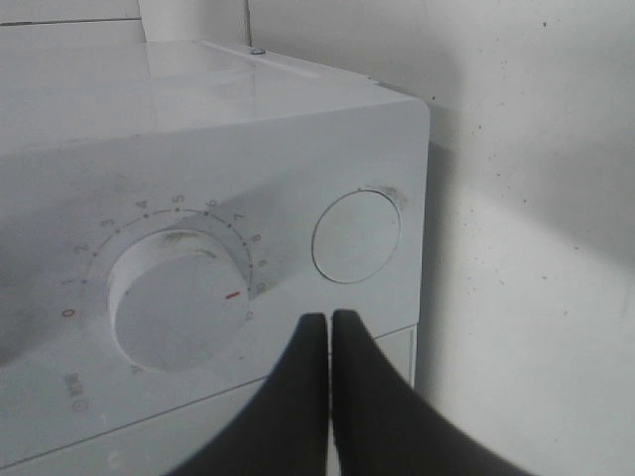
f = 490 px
Quick one: the round door button seen at <356, 237> or the surface at <82, 305>, which is farther out from the camera?
a. the round door button seen at <356, 237> b. the surface at <82, 305>
a
in the picture how much farther away the surface at <462, 218> is than the surface at <543, 286>
a. 1.8 cm b. 7.9 cm c. 3.0 cm d. 4.9 cm
c
